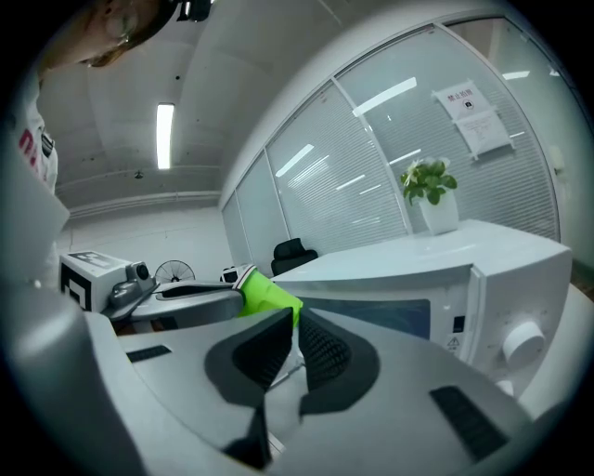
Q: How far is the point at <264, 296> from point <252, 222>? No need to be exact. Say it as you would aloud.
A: two hundred one centimetres
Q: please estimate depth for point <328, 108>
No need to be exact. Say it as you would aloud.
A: ninety-three centimetres
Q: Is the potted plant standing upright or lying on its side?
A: Standing upright
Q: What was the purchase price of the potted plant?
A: The photo cannot show that
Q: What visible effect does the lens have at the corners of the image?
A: The corners are darkened
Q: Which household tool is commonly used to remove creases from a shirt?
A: A clothes iron
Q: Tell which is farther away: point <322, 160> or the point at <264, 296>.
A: point <322, 160>
